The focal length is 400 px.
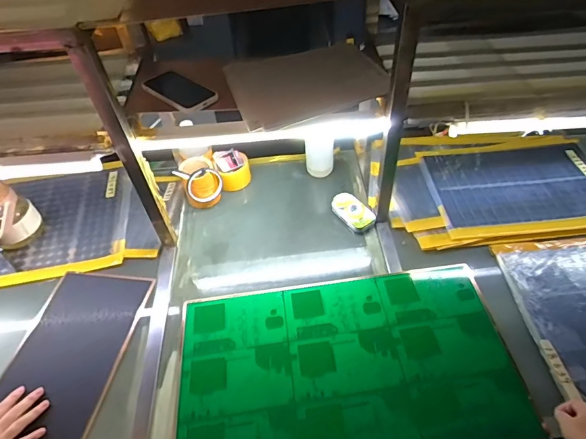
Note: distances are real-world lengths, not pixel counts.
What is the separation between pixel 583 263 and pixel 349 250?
1.815 ft

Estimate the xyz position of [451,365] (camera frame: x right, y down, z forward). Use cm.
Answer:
(29.9, 27.5, 73.6)

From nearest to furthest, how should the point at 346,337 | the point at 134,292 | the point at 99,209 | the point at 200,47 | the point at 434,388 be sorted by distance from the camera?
the point at 434,388 < the point at 346,337 < the point at 134,292 < the point at 99,209 < the point at 200,47

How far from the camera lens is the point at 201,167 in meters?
0.988

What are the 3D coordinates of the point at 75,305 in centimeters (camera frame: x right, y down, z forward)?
(-45.1, 17.9, 86.1)

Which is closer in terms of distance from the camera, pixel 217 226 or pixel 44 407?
pixel 44 407

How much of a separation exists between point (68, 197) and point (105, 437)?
621 mm

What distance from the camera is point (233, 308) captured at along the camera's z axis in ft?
2.743

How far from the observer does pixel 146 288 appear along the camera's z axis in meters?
0.882

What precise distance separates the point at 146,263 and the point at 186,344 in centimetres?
23.4

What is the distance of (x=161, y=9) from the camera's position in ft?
5.724

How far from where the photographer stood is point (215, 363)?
2.504ft

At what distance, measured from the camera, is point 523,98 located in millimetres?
841

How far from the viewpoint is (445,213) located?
38.93 inches

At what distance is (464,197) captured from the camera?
1040 millimetres

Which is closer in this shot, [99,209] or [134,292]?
[134,292]

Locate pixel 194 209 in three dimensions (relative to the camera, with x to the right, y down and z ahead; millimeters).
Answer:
(-255, -26, 1057)

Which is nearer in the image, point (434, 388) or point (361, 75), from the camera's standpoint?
point (434, 388)

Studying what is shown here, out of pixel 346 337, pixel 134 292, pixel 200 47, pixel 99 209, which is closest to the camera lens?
pixel 346 337

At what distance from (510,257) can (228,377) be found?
68.3cm

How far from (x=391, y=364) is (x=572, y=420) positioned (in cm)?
28.8

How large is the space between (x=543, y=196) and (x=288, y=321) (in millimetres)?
804

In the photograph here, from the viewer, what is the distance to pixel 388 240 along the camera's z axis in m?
0.952
